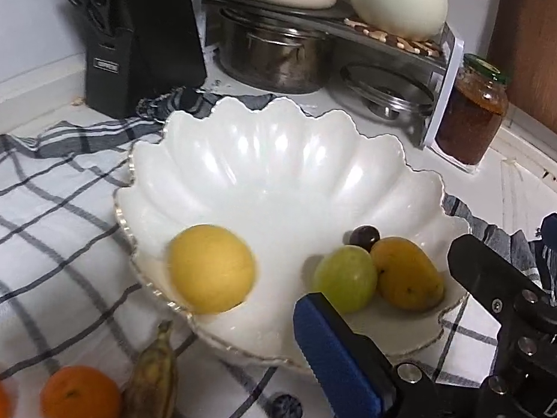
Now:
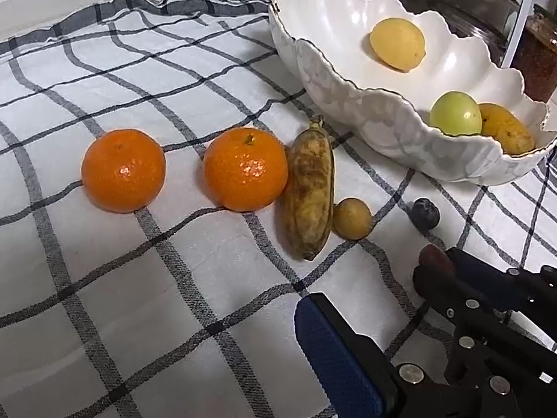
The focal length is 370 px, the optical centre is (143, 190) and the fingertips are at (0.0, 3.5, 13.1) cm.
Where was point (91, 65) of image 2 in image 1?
out of view
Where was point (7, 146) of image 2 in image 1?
out of view
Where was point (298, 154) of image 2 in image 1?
[133, 384]
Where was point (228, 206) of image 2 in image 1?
out of view
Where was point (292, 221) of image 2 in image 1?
out of view
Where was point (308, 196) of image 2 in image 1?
out of view
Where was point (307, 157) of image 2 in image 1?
[140, 390]
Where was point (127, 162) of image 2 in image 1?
out of view
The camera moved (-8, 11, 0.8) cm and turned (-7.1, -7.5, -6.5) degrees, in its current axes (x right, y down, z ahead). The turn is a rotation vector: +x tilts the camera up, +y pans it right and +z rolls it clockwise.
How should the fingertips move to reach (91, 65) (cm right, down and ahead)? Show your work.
Match in image 1: out of view, so can't triangulate
Depth by eye ≈ 32.1 cm
Right of the camera ≈ -4.7 cm
Down from the camera ≈ -11.4 cm
Offset = (right, down, depth) - fingertips = (-4.7, -11.4, 32.1) - (0.0, 3.5, 13.1) = (-4.7, -14.9, 19.0) cm
If I closed now, would that point be between the fingertips? no
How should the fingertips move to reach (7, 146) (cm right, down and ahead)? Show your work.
Match in image 1: out of view, so can't triangulate
Depth by eye ≈ 24.9 cm
Right of the camera ≈ -9.6 cm
Down from the camera ≈ -3.1 cm
Offset = (right, down, depth) - fingertips = (-9.6, -3.1, 24.9) - (0.0, 3.5, 13.1) = (-9.6, -6.6, 11.8) cm
If I closed now, would that point be between the fingertips? no
